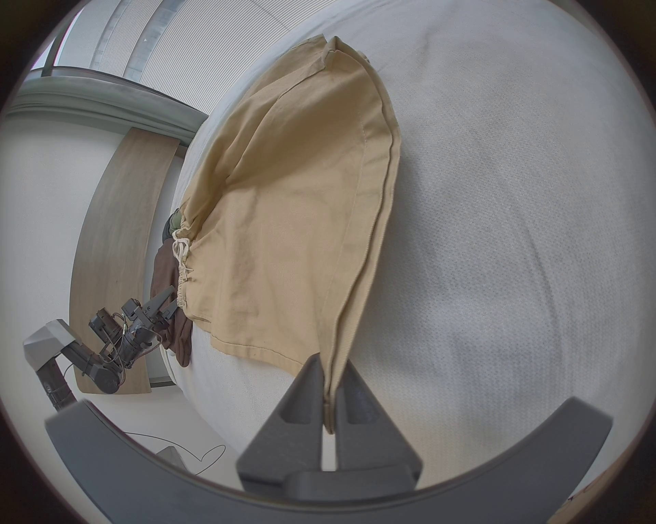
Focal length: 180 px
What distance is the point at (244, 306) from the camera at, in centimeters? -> Around 15.9 cm.
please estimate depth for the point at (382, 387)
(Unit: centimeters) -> Maybe 9.1 cm.
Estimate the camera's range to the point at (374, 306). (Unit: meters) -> The camera is 0.104 m from the point at (374, 306).
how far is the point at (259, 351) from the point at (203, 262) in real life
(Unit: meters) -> ~0.211 m
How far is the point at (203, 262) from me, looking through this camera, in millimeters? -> Looks like 268 mm.
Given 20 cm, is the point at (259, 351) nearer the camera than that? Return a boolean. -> True
